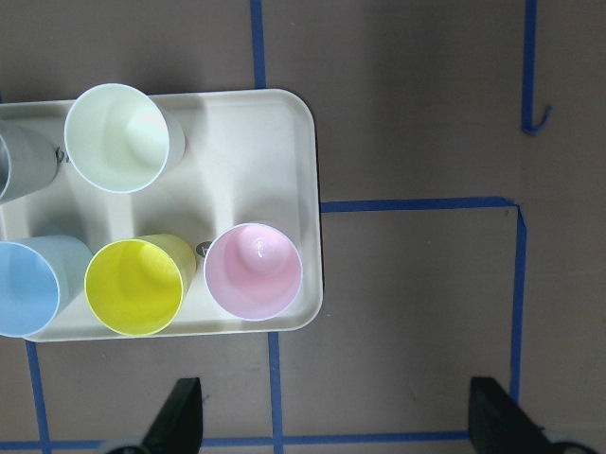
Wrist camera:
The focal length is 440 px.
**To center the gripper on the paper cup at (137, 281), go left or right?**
left

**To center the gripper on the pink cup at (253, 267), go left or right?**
left

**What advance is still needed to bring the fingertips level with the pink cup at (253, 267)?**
25.9cm

